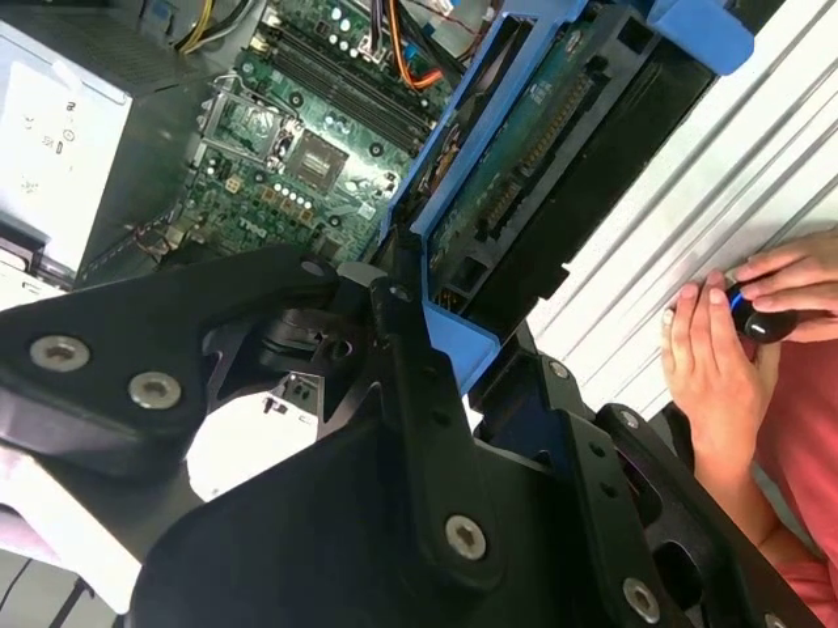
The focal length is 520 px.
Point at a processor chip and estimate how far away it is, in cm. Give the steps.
Position in the image: (316, 162)
Edge pixels: (295, 150), (338, 175)
Size in the image = √((338 - 295)² + (175 - 150)²) = 50 px
Actual size ≈ 4.1 cm
Distance from the camera = focal length × actual size / size in the image = 520 × 4.1 / 50 = 42.6 cm
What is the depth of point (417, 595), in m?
0.063
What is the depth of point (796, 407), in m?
0.611
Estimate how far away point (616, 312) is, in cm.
52.9
